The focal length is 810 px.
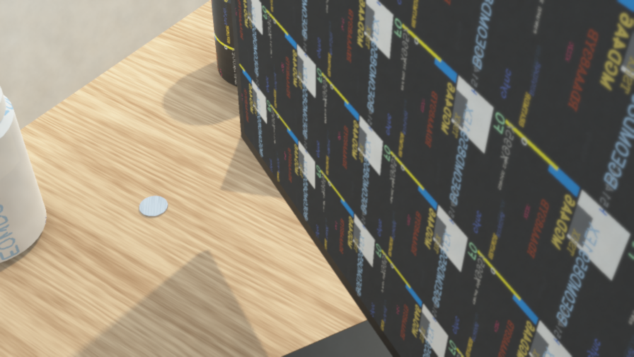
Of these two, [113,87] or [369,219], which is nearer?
[369,219]

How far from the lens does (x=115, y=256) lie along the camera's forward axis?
0.635 metres

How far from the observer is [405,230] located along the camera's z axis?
39.8 cm

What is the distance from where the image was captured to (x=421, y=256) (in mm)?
391

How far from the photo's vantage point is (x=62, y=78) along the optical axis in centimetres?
120.1

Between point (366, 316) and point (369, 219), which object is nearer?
point (369, 219)

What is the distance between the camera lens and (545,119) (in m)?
0.270

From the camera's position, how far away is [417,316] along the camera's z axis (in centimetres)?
41.8

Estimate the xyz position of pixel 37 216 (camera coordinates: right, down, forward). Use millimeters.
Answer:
(-220, 30, 635)

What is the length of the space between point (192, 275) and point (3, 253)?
0.145 metres

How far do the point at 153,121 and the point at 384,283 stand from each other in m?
0.382

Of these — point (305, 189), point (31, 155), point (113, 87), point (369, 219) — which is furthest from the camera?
point (113, 87)

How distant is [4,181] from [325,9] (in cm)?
30.7

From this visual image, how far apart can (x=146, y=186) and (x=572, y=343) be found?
466mm

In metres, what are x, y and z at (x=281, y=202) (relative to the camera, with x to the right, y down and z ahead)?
(-0.030, 0.020, 0.680)

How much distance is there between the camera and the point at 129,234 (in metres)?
0.653

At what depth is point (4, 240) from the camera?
2.005 feet

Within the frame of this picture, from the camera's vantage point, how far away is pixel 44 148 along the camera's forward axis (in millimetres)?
728

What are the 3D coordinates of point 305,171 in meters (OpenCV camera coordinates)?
(-0.007, -0.005, 0.504)

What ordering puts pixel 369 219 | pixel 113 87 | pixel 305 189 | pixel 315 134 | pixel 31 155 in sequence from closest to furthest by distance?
pixel 369 219
pixel 315 134
pixel 305 189
pixel 31 155
pixel 113 87

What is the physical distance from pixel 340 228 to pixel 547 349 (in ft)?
0.607

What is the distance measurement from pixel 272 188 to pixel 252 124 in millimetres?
128
